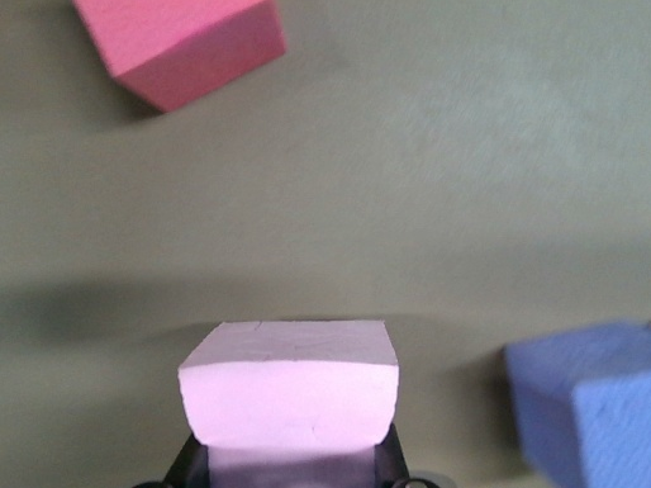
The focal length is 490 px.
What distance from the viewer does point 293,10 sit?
0.720 feet

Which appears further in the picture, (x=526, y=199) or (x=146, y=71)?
(x=526, y=199)

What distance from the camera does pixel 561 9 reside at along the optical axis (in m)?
0.220

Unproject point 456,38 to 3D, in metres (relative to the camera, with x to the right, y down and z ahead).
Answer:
(0.058, -0.091, 0.220)

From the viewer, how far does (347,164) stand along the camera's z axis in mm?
223

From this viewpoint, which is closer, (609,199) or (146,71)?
(146,71)

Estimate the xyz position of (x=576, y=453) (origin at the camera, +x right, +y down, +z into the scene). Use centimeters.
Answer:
(9.2, 7.7, 17.5)

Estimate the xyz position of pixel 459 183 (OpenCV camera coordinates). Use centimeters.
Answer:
(6.1, -2.8, 22.4)

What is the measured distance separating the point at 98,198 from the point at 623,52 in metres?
0.246

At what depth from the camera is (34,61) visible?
0.721ft

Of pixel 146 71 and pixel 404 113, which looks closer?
pixel 146 71

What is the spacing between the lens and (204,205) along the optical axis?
0.734ft

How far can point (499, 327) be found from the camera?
0.229m

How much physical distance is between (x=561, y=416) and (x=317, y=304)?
11.0 centimetres

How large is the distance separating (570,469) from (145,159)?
220 mm

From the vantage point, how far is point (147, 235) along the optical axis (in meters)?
0.224

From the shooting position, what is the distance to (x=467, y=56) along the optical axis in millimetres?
221

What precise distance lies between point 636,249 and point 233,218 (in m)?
0.188

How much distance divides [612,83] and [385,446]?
0.631 ft

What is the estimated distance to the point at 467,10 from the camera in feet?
0.721

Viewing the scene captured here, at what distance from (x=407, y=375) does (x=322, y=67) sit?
14.7cm
